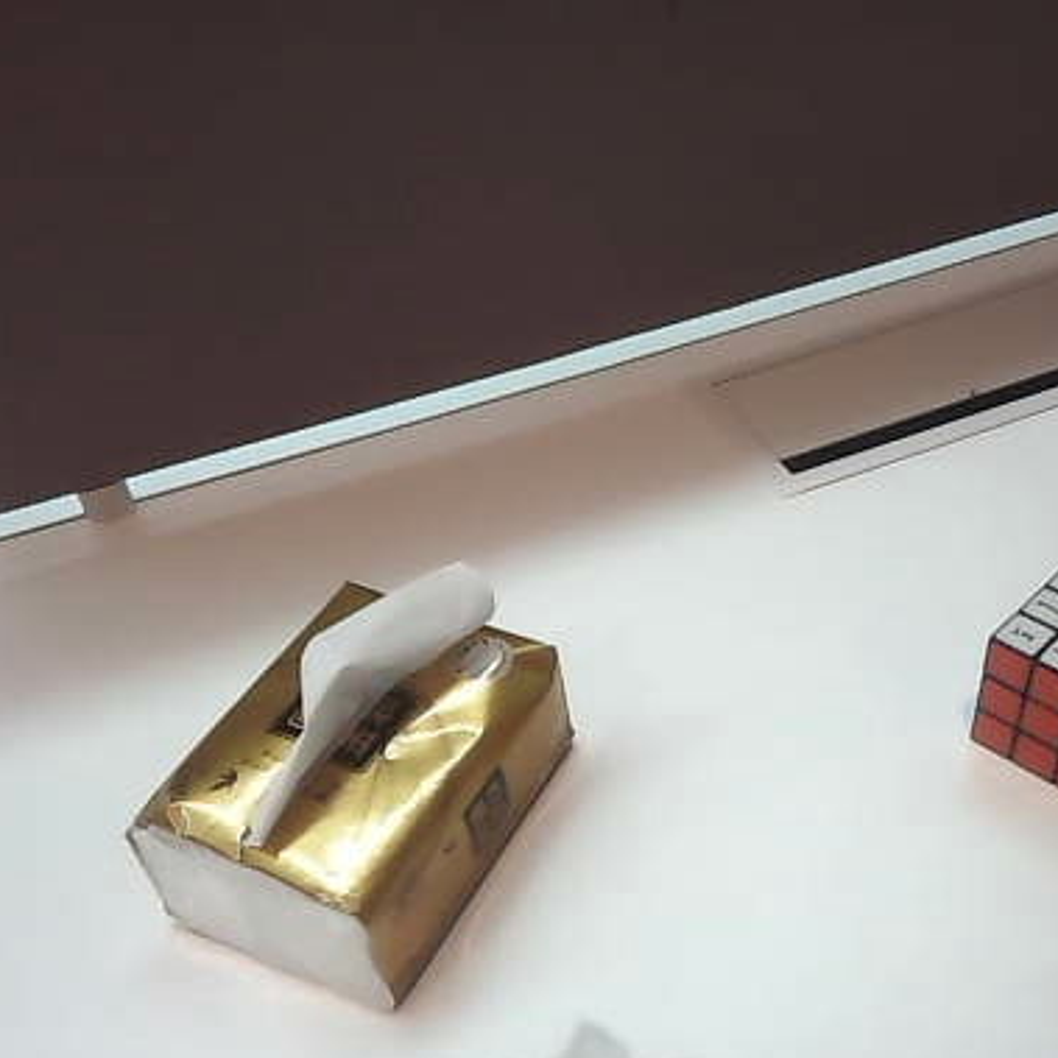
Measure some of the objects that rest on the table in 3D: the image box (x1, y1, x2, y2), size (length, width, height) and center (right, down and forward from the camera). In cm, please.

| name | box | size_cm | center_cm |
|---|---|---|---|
| gold tissue pack | [128, 583, 572, 1011] | [13.3, 9.6, 6.6] | [-5.6, 9.7, 46.6] |

